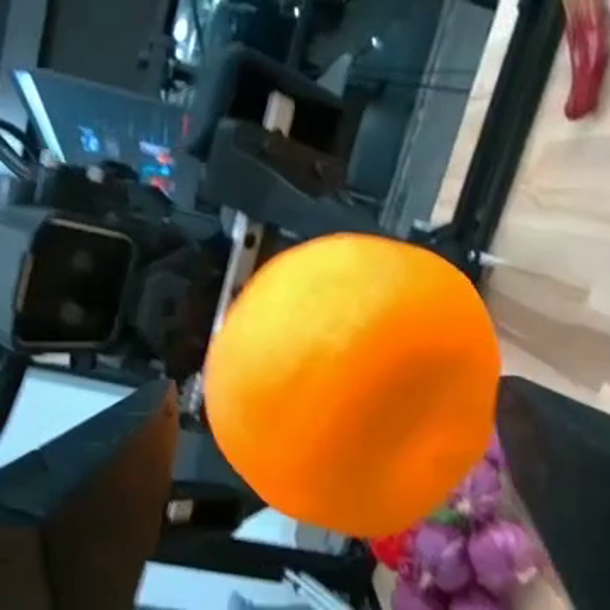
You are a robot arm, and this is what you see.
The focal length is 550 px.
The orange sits 5 inches from the camera.
